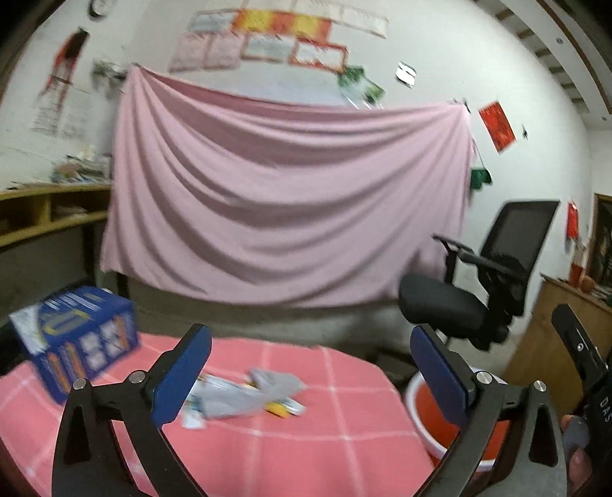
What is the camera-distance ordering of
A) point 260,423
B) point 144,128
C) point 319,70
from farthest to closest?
point 319,70 > point 144,128 > point 260,423

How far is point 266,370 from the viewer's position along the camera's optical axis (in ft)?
1.04

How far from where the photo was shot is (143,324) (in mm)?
1020

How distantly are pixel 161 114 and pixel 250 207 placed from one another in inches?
25.63

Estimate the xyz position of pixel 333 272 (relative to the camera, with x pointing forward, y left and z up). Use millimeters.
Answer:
(1079, -124, -111)

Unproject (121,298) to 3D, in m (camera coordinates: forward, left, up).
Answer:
(0.267, 0.273, -0.070)

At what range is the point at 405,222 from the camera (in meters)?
1.08

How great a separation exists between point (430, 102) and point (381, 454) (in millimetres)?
1474

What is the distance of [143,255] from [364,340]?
4.092 feet

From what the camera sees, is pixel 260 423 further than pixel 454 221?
No

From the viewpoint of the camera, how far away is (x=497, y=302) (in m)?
0.50

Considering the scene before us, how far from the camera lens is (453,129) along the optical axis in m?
1.01

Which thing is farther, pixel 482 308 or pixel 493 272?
pixel 482 308

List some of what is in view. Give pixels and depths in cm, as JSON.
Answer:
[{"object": "pink checked tablecloth", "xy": [307, 443], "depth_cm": 19.7}]

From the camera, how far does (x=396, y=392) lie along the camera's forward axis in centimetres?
31.2

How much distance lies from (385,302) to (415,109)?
41.27 inches

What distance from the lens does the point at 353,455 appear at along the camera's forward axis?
7.10 inches

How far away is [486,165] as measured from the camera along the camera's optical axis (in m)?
1.11
